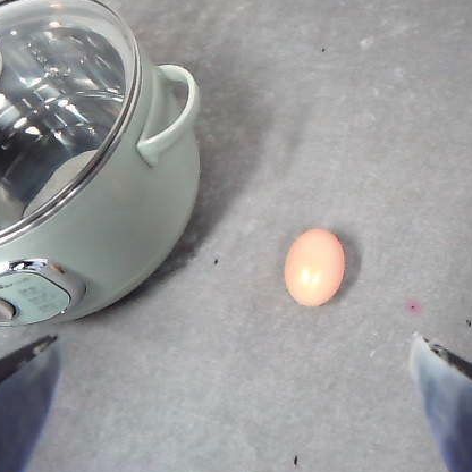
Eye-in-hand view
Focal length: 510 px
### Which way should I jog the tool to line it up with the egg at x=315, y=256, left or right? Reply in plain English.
The egg at x=315, y=256? right.

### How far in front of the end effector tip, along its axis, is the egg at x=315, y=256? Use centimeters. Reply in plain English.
Estimated 22.0 cm.

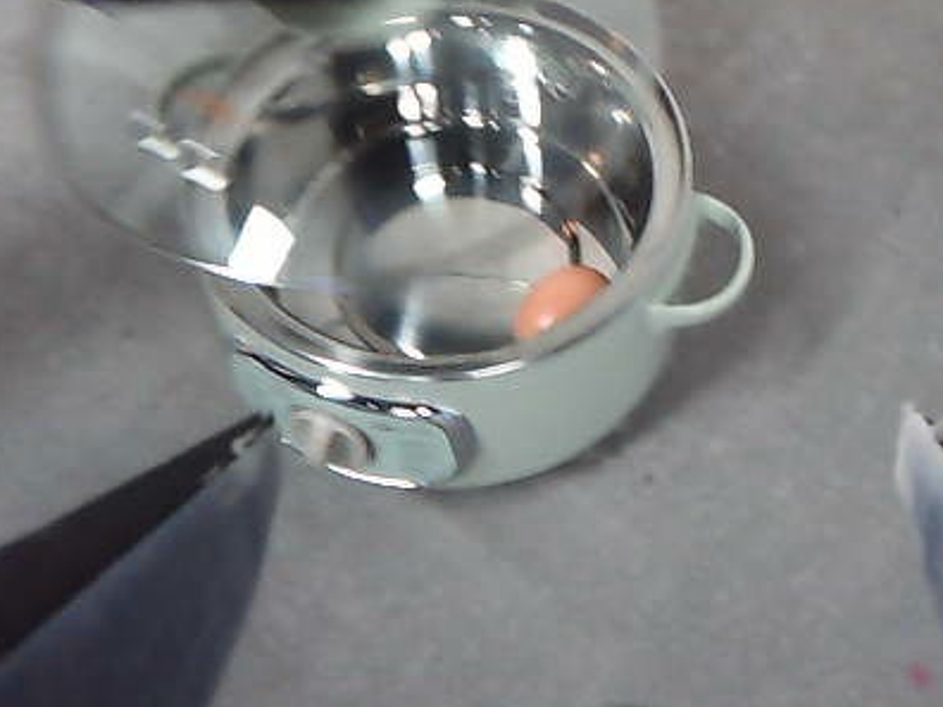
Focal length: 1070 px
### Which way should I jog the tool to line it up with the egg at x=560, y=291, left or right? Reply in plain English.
The egg at x=560, y=291? left.

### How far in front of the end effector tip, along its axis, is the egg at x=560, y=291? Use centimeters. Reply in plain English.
Estimated 35.4 cm.

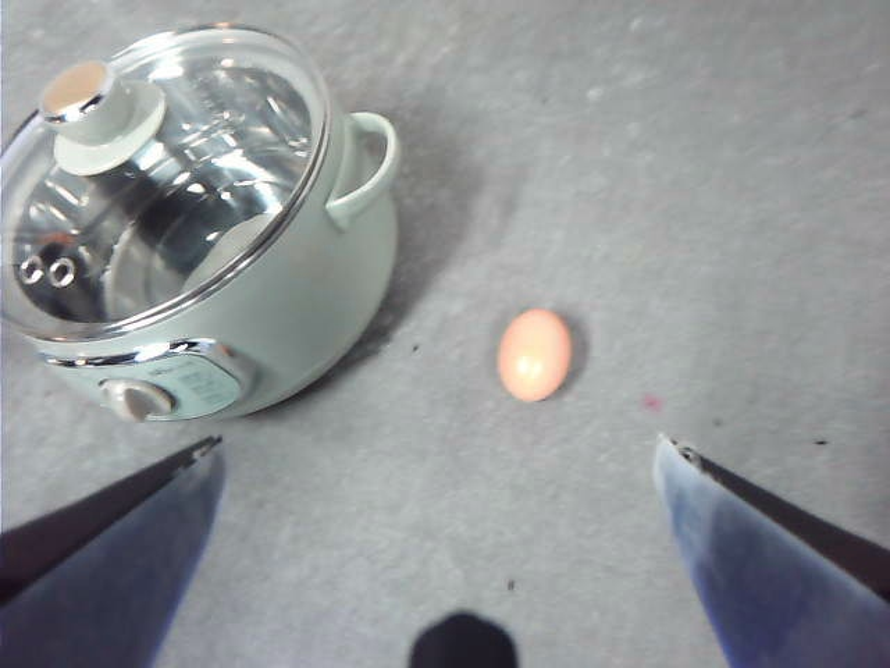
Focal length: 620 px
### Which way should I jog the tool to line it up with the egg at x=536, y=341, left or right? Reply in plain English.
The egg at x=536, y=341? right.

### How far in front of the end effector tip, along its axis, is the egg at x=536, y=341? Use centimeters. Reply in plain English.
Estimated 22.9 cm.

